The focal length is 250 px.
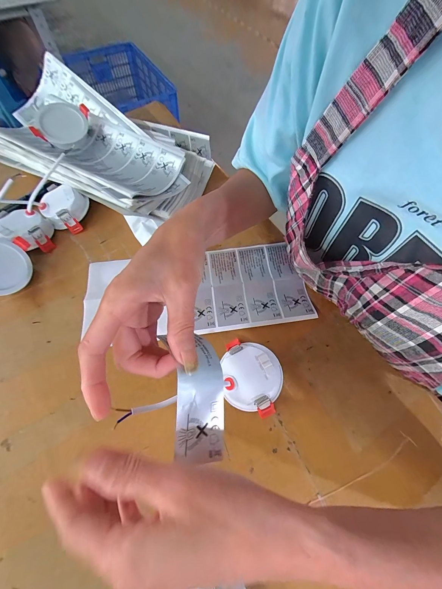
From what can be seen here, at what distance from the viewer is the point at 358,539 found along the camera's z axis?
131mm

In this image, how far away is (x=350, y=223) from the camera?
0.689 ft

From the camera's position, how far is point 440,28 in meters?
0.129

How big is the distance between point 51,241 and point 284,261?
0.346 metres

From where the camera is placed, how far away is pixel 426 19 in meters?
0.132

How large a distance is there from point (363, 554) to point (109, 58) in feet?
8.429

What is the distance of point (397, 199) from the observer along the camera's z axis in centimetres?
17.8

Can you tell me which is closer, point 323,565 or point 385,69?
point 323,565

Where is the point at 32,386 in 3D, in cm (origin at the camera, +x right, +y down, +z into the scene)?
(-21.5, 10.4, 28.0)

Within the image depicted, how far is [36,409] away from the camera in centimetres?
27.0

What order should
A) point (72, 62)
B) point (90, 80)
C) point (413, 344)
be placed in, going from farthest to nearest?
point (90, 80) > point (72, 62) > point (413, 344)

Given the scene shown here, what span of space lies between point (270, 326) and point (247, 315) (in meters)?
0.033

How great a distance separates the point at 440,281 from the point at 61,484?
0.931 feet

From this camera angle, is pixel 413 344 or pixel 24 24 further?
pixel 24 24

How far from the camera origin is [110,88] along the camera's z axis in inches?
73.55

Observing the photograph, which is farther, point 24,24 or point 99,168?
point 24,24

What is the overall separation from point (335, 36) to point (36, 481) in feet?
1.442

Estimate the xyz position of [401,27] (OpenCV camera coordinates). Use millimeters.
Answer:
(103, -153, 141)

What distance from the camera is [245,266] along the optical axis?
14.03 inches

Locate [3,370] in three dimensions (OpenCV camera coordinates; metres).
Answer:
(-0.254, 0.089, 0.288)

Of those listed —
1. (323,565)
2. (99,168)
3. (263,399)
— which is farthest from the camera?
(99,168)

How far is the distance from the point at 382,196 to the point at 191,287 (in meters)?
0.156

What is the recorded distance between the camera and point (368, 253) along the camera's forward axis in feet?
0.703
